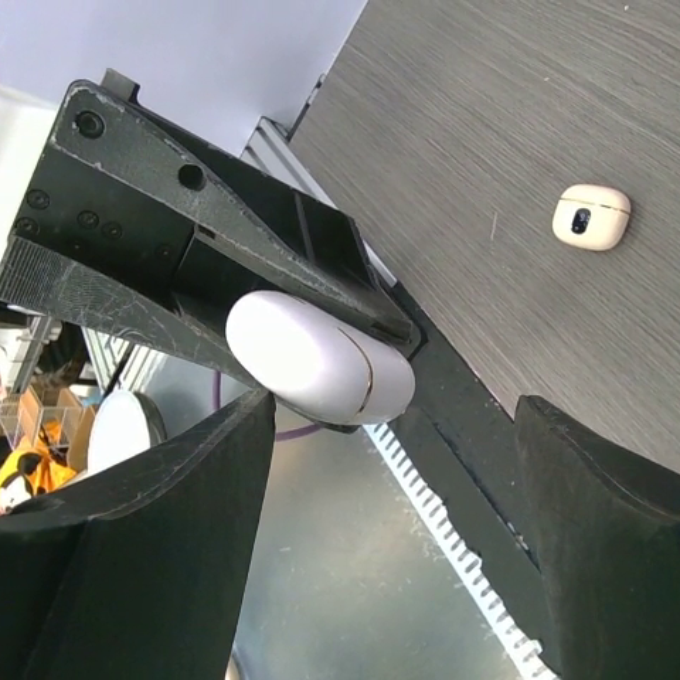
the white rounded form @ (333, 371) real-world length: 2 inches
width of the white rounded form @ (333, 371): 1 inch
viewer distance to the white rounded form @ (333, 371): 6 inches
